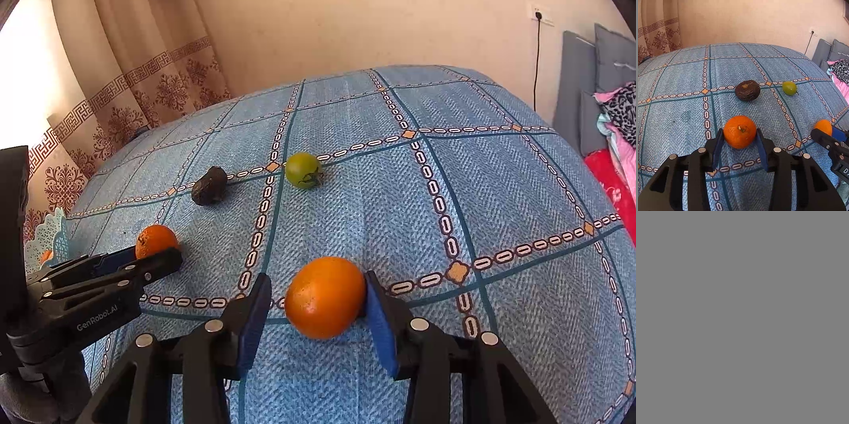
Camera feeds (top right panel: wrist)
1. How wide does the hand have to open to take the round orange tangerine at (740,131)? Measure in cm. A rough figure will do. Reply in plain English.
The round orange tangerine at (740,131) is roughly 4 centimetres across.
